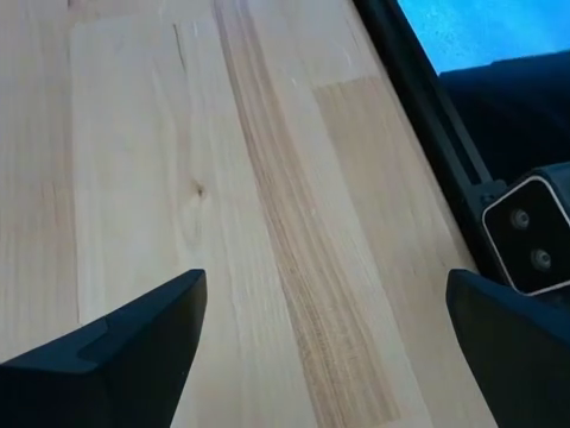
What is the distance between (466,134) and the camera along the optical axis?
218mm

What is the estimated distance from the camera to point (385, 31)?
24.8 cm

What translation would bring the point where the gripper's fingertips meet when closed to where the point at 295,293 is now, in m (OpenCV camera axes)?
(-0.006, 0.018, 0.074)

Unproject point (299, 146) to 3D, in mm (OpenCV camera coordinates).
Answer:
(8, -38, 217)

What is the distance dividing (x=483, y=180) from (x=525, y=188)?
51mm

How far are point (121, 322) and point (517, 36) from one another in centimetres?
152.9

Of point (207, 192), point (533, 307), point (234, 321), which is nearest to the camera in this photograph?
point (533, 307)

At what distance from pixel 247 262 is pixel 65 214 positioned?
98mm

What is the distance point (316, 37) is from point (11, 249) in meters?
0.215

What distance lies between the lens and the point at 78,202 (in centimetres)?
20.1

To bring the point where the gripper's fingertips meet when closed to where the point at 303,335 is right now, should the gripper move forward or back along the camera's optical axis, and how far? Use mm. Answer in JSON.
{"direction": "forward", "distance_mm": 67}

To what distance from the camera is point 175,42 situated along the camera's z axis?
0.248 m

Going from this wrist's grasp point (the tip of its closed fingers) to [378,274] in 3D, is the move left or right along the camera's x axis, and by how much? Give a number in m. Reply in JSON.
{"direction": "right", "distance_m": 0.035}

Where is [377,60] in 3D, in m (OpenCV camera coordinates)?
(0.059, -0.098, 0.245)

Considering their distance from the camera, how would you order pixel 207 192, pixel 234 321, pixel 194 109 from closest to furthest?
1. pixel 234 321
2. pixel 207 192
3. pixel 194 109

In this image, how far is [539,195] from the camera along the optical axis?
0.490 ft

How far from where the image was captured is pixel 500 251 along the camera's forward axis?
175 mm

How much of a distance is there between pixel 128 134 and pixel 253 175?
0.250 feet

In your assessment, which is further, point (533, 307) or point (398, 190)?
point (398, 190)

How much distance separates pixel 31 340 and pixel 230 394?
0.094m

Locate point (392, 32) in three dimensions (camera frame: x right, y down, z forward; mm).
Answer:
(69, -117, 248)

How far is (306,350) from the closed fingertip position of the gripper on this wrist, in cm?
7.7

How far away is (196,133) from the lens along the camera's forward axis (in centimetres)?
22.0

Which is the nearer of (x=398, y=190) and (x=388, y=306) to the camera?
(x=388, y=306)

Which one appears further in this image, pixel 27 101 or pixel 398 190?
pixel 27 101

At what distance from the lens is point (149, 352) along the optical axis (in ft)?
0.237

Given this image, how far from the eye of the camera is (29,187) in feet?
0.671
